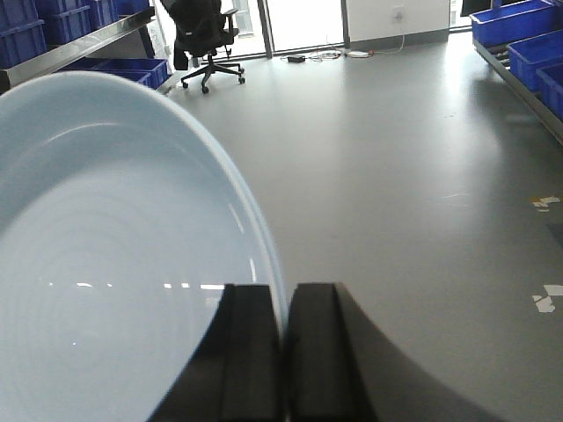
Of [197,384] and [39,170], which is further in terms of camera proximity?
[39,170]

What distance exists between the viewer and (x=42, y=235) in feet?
0.603

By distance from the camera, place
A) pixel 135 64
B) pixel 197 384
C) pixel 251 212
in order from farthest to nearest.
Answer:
pixel 135 64 > pixel 251 212 > pixel 197 384

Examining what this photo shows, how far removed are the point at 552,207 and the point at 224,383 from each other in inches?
77.65

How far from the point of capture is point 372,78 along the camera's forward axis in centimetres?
361.8

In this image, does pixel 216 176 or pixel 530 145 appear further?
pixel 530 145

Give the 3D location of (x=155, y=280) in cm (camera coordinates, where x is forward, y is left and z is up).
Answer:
(17.4, 4.9, -3.3)

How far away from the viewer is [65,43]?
2.405 metres

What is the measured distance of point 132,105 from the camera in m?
0.154

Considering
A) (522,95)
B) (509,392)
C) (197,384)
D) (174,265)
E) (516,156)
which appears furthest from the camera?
(522,95)

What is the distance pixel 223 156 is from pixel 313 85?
371.3cm

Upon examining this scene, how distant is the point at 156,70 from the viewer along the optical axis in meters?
3.479

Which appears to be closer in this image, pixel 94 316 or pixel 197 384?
pixel 197 384

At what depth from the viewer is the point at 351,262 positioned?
1.638 m

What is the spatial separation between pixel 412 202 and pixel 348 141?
781mm

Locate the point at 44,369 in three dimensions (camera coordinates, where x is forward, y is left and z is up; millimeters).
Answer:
(187, 100, -74)

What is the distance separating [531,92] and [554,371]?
1.561 meters

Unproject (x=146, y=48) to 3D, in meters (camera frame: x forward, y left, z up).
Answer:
(3.826, 1.161, 1.293)

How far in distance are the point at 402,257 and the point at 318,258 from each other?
1.037 feet

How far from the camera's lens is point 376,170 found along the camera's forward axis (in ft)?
7.314

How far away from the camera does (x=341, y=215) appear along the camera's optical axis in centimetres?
192.5

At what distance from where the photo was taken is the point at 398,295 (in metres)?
1.449

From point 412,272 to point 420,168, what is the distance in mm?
805
